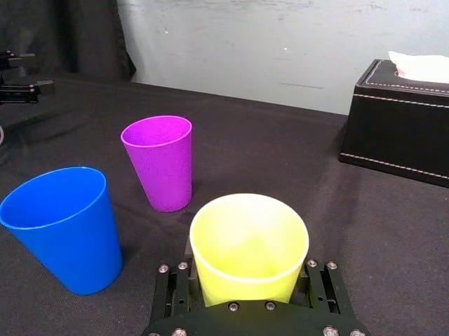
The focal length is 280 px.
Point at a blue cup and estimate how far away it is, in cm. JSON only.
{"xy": [55, 236], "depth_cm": 15.8}
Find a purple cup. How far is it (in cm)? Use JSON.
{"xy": [165, 178], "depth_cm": 24.7}
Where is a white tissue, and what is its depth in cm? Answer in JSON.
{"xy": [429, 68], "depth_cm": 28.9}
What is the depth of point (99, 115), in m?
0.504
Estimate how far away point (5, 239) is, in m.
0.258
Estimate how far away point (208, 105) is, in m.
0.516
